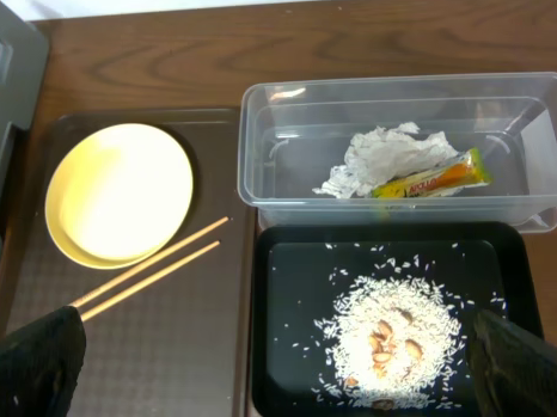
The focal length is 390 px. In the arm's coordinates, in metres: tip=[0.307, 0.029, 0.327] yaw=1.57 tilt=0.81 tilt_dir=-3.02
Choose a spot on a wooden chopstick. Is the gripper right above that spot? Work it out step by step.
Wooden chopstick: at (145, 283)
Going straight down, the gripper lands at: (310, 349)
Gap right in the image ~ -0.186 m
Gap up in the image ~ 0.069 m
Image right, in the arm's axes = (cos(yaw), sin(yaw)) = (cos(1.57), sin(1.57)) = (0.001, 1.000)
Image up, in the arm's axes = (-sin(yaw), cos(yaw)) = (-1.000, 0.001)
Move = gap right * image right + gap up * image up = -0.186 * (0.001, 1.000) + 0.069 * (-1.000, 0.001) = (-0.069, -0.186) m
New position = tip + move = (0.307, 0.029) + (-0.069, -0.186) = (0.238, -0.157) m
Length of the move = sqrt((-0.069)**2 + (-0.186)**2) = 0.198 m
Lined up (within 0.02 m)? 0.198 >= 0.02, so no
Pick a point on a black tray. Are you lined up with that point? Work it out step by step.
Black tray: at (482, 265)
Going straight down, the gripper lands at: (310, 349)
Gap right in the image ~ 0.184 m
Gap up in the image ~ 0.085 m
Image right, in the arm's axes = (cos(yaw), sin(yaw)) = (cos(1.57), sin(1.57)) = (0.001, 1.000)
Image up, in the arm's axes = (-sin(yaw), cos(yaw)) = (-1.000, 0.001)
Move = gap right * image right + gap up * image up = 0.184 * (0.001, 1.000) + 0.085 * (-1.000, 0.001) = (-0.085, 0.184) m
New position = tip + move = (0.307, 0.029) + (-0.085, 0.184) = (0.222, 0.213) m
Length of the move = sqrt((-0.085)**2 + 0.184**2) = 0.203 m
Lined up (within 0.02 m)? 0.203 >= 0.02, so no
